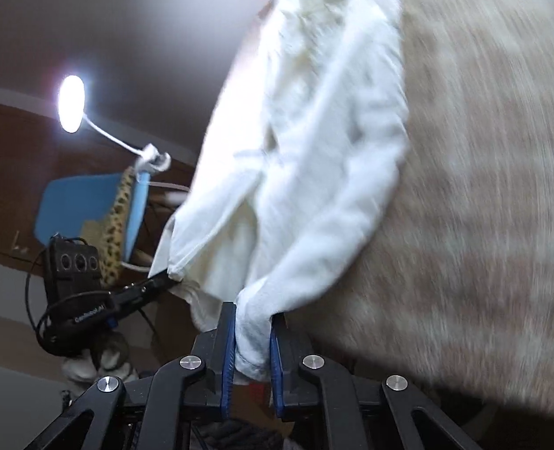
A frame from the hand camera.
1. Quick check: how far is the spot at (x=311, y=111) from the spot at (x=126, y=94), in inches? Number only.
48.1
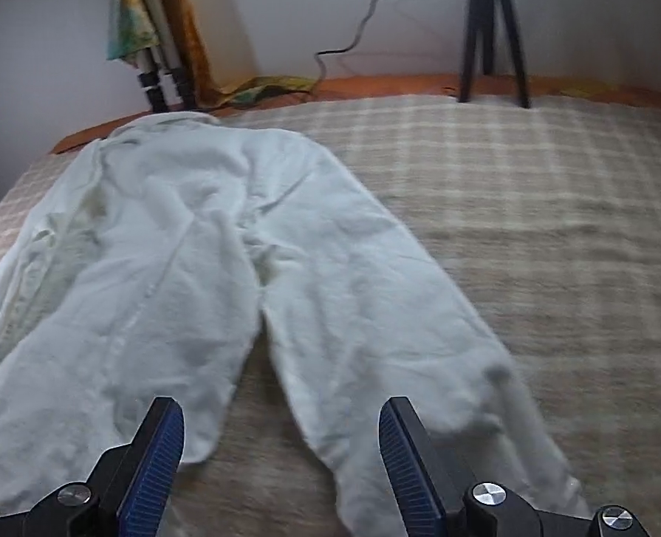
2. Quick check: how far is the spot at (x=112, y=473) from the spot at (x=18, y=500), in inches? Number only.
8.5
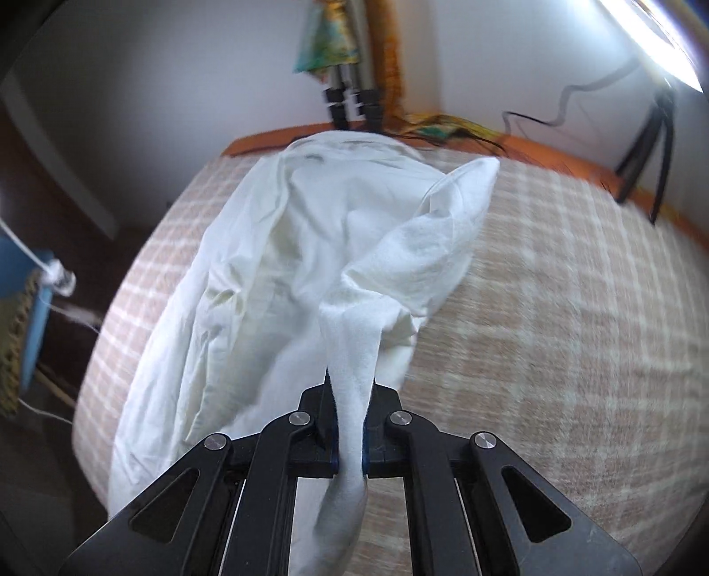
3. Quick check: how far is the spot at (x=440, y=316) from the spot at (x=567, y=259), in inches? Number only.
5.3
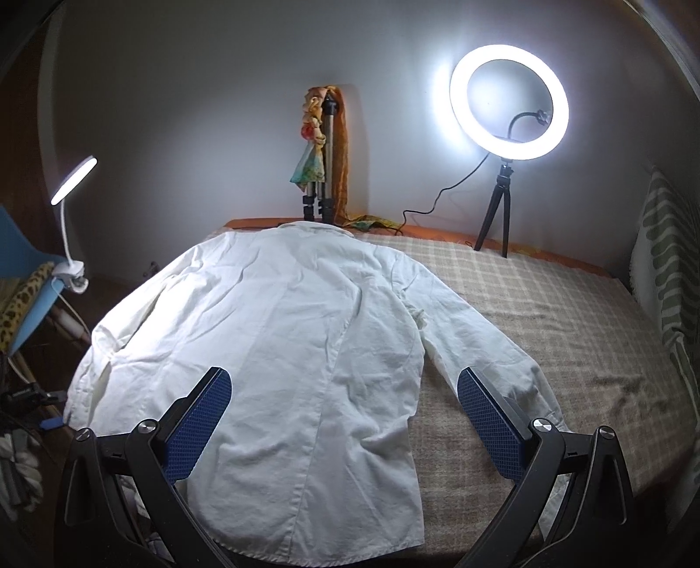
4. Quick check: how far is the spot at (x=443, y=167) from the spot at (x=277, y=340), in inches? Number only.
19.8
